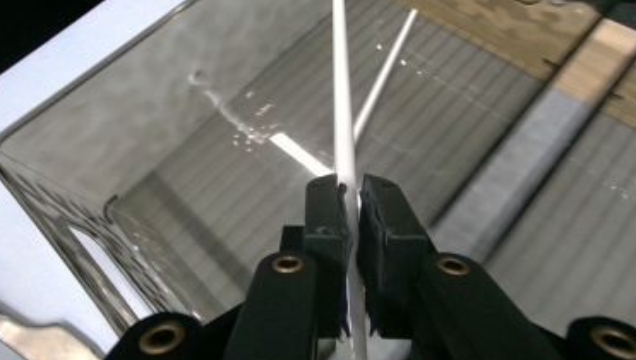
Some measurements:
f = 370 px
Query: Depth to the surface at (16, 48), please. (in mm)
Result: 291mm
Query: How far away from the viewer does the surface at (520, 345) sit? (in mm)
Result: 51mm
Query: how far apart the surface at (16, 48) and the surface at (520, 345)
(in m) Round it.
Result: 0.38m
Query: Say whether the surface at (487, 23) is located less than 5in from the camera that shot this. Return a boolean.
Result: False
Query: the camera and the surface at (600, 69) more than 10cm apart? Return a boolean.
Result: True
